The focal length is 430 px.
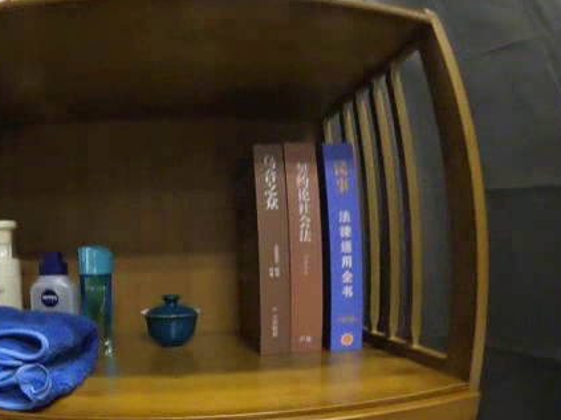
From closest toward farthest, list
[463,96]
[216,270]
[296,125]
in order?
[463,96]
[216,270]
[296,125]

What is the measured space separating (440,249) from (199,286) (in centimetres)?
62.5

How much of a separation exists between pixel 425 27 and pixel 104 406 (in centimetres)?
48.8

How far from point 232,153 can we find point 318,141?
144mm

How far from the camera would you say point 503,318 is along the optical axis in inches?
33.05

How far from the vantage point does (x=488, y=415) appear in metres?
0.803

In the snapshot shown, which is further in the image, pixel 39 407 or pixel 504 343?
pixel 504 343

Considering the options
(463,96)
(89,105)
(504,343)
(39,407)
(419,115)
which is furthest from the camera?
(419,115)

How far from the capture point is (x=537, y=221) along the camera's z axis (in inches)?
31.36

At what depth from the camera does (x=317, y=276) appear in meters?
0.488

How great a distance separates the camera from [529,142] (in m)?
0.827

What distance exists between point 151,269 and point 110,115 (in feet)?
0.892

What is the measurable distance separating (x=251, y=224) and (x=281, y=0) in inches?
11.55

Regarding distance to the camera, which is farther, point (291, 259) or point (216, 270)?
point (216, 270)

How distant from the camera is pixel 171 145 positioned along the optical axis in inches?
25.09

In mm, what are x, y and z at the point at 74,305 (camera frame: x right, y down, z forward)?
(-245, 128, 468)

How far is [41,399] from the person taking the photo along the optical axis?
23.8cm

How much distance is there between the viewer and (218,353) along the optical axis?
0.460 metres

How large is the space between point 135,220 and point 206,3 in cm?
38.0

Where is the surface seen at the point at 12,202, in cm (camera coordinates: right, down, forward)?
(-39.0, -2.7, 55.7)

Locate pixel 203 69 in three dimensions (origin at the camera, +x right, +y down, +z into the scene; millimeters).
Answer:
(-81, -191, 482)

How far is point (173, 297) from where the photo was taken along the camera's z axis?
0.503m

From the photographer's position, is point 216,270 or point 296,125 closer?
point 216,270
